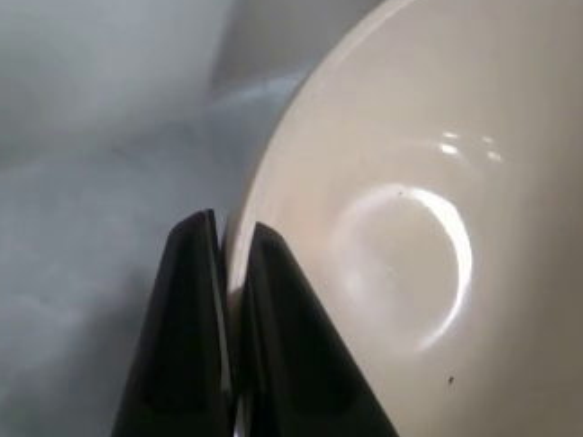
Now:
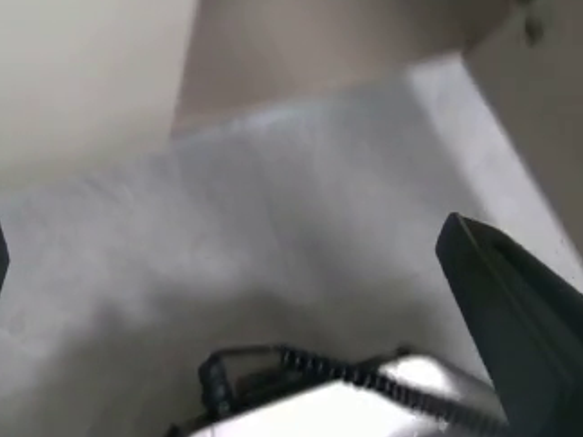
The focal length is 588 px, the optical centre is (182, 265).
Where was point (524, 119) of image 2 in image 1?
hidden
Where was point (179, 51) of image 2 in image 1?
[221, 9]
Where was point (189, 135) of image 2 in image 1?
[213, 101]
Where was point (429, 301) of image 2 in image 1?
hidden
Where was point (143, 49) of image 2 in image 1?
[187, 7]
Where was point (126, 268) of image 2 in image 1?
[154, 237]
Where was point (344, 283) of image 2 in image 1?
hidden
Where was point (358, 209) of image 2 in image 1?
hidden
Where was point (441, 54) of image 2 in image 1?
hidden
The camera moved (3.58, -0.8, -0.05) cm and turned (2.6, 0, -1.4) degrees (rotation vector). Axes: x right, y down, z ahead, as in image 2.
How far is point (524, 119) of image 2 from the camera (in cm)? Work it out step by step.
Same point in image 1: hidden, so can't triangulate
Estimated depth ≈ 64.7 cm
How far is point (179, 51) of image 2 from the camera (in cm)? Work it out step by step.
Same point in image 1: (221, 9)
Lens distortion: small
Corrected for the turn = (221, 9) rotated by (-2.6, 0, 1.4) degrees = (226, 41)
Shift in x = 226 - 179 = 47 px
Pixels from centre = 226 - 182 = 44 px
Depth = (focal length × move right - pixels from centre × move ahead) / shift = (588 × 3.58 - 44 × (-0.05)) / 47 = (2105.04 - (-2.2)) / 47 = 2107.24 / 47 = 44.8 cm
